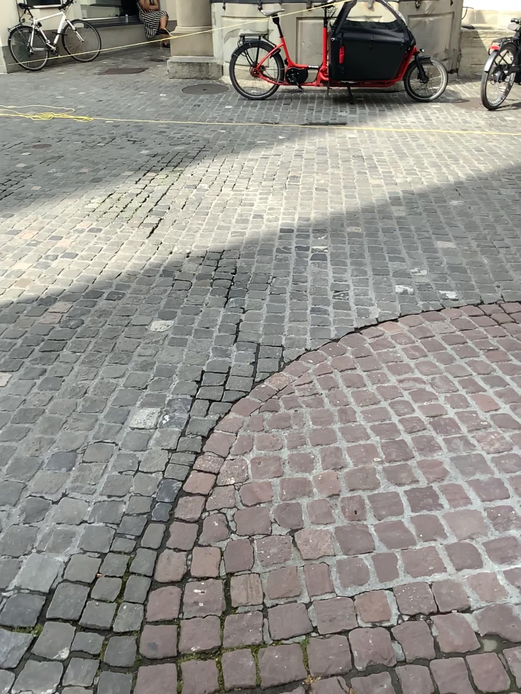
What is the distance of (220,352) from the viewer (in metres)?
2.59

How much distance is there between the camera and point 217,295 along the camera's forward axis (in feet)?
10.0

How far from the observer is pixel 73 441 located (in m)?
2.10

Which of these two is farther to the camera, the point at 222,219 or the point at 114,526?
the point at 222,219

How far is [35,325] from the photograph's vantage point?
2812 mm

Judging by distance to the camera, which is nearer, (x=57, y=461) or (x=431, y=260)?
(x=57, y=461)

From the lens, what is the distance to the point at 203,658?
1.42 meters

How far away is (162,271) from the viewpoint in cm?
330

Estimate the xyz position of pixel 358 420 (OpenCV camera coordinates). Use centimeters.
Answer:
(37, 30, 216)

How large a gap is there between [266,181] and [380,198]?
0.93m

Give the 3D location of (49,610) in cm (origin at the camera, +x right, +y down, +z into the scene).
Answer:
(-56, 73, 154)

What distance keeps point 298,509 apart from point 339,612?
36cm

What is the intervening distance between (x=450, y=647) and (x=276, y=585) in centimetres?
46

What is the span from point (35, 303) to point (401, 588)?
228cm

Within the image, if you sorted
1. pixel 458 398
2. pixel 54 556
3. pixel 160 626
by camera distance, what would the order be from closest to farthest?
pixel 160 626
pixel 54 556
pixel 458 398

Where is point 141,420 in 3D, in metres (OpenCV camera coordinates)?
(-0.45, 0.31, 2.20)

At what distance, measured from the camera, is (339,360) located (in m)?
2.52

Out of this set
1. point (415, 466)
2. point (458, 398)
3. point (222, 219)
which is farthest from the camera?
point (222, 219)

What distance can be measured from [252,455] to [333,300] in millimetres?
1215

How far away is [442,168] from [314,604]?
14.1 ft

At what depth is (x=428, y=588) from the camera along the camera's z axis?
155cm

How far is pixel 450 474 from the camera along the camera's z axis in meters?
1.89

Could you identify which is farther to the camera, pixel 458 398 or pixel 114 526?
pixel 458 398
